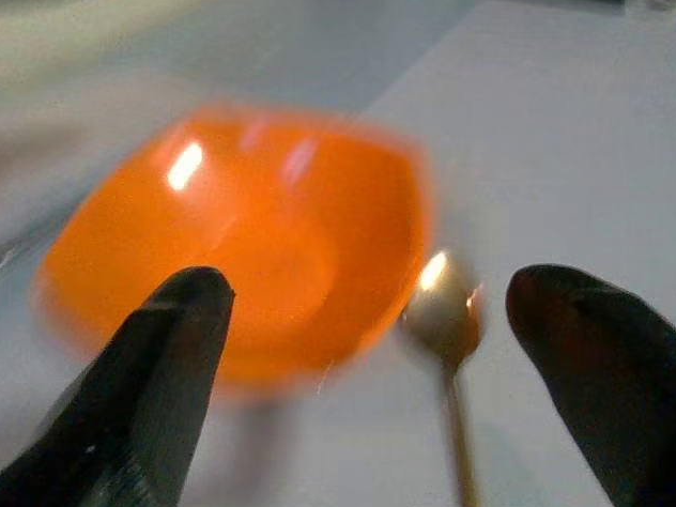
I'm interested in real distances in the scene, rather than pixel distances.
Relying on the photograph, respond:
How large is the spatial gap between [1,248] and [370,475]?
0.838ft

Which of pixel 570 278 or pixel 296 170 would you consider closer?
pixel 570 278

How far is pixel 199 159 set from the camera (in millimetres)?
265

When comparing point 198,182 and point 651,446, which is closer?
point 651,446

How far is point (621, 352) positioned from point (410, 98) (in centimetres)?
33.4

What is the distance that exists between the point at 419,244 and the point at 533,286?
11.4 cm

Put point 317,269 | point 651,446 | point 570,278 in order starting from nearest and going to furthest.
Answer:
1. point 651,446
2. point 570,278
3. point 317,269

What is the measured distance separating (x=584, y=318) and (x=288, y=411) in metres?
0.151

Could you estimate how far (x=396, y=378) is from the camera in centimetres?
20.6

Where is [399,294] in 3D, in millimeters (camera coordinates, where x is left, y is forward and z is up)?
(-28, 196, -18)

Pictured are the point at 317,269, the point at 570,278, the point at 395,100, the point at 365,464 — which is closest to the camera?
the point at 570,278

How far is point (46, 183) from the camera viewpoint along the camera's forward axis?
311 millimetres

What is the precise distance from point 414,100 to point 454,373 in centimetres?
24.6

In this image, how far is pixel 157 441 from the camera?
6.4 centimetres

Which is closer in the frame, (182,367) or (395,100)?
(182,367)

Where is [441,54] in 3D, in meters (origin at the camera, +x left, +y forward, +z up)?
(-0.100, 0.418, 0.194)

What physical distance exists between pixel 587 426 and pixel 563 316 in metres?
0.020

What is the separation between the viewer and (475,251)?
0.833 ft

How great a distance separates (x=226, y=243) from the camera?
0.265m

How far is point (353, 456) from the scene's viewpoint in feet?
0.608

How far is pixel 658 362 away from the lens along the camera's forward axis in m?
0.063

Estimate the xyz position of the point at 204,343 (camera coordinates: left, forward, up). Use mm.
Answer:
(26, 85, -18)

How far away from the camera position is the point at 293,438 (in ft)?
0.627
